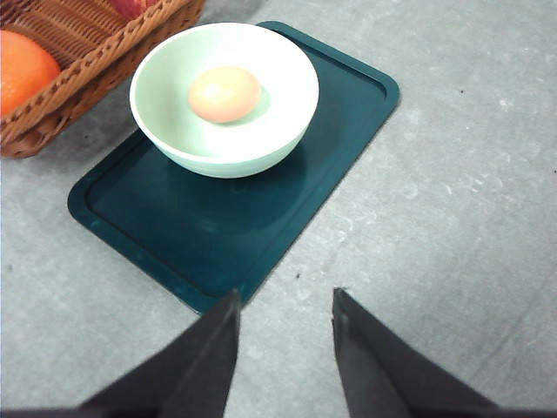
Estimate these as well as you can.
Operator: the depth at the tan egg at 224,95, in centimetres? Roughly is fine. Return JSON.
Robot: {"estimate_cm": 31}
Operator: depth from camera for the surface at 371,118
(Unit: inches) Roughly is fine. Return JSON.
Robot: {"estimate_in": 14}
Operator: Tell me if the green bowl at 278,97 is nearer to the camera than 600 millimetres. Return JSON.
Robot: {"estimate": true}
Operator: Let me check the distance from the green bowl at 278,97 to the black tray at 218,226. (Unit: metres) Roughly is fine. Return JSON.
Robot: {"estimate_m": 0.12}
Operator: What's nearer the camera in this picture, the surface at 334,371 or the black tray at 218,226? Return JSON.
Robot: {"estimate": "surface at 334,371"}
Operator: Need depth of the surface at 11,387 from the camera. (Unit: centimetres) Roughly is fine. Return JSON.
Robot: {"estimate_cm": 25}
